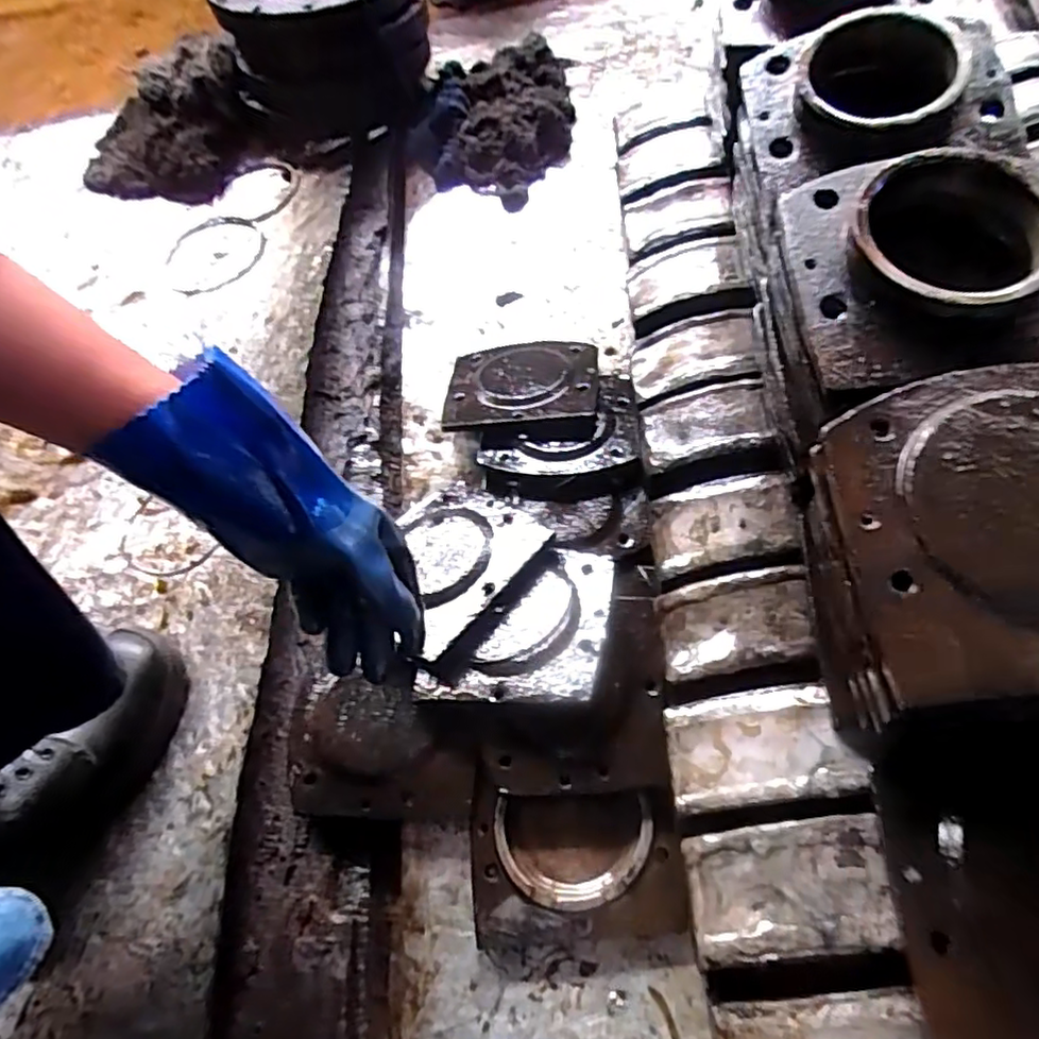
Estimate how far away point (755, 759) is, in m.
0.37
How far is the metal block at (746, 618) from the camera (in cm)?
42.8
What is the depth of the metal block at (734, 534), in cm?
46.1
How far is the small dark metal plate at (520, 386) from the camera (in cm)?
72.5
